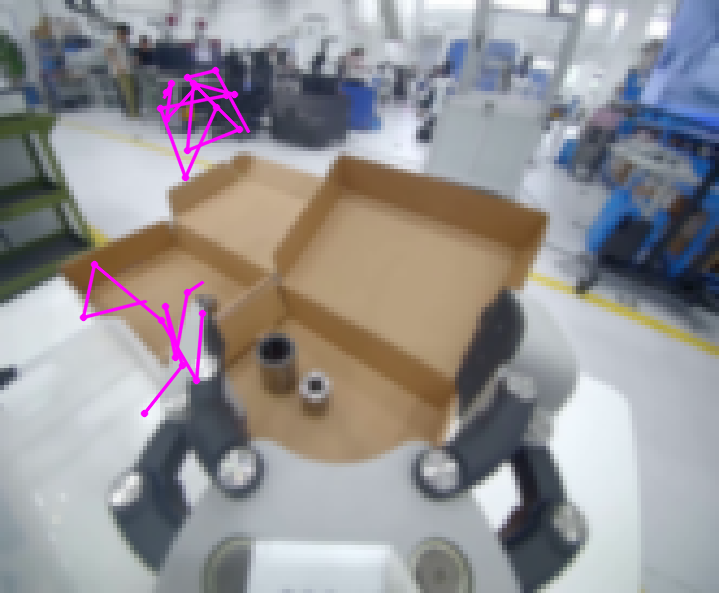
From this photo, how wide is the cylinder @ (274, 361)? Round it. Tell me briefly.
From the image, the width of the cylinder @ (274, 361) is estimated at 5 cm.
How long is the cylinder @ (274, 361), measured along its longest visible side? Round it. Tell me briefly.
End to end, the cylinder @ (274, 361) spans about 8 cm.
